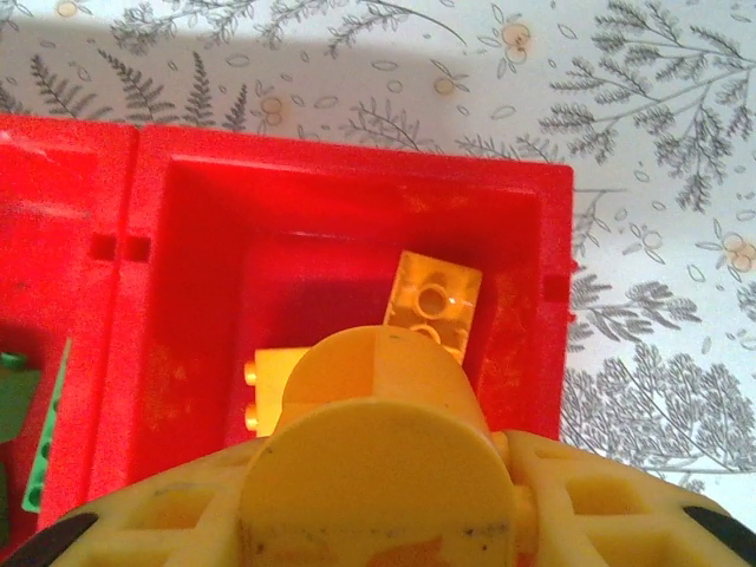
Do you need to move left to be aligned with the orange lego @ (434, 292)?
No
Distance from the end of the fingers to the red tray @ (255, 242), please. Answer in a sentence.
That's about 127 mm.
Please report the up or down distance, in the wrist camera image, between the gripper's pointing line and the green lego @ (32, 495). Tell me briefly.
About 68 mm down.
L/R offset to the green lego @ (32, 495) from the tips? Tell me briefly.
Looks like 128 mm to the left.
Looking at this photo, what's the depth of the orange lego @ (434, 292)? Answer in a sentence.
The orange lego @ (434, 292) sits about 175 mm away.
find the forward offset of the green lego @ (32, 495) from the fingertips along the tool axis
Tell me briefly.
Approximately 49 mm.
